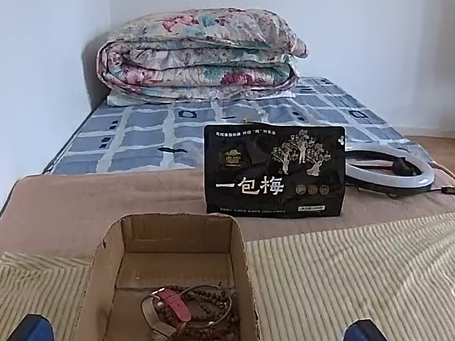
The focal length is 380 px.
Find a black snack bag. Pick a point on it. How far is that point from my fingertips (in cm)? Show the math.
Where the fingertips would meet: at (194, 315), depth: about 13.1 cm
Black snack bag: at (259, 171), depth: about 60.7 cm
Forward = object depth - fingertip depth = 60.7 - 13.1 = 47.6 cm
Right of the fingertips: about 10.6 cm
Down from the fingertips: about -10.9 cm
Total distance = sqrt(forward^2 + right^2 + down^2) = sqrt(47.6^2 + 10.6^2 + (-10.9)^2) = 50.0 cm
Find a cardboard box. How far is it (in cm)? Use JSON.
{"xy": [143, 254], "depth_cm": 53.8}
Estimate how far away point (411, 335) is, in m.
0.387
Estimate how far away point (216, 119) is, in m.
1.108
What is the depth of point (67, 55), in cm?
103.9
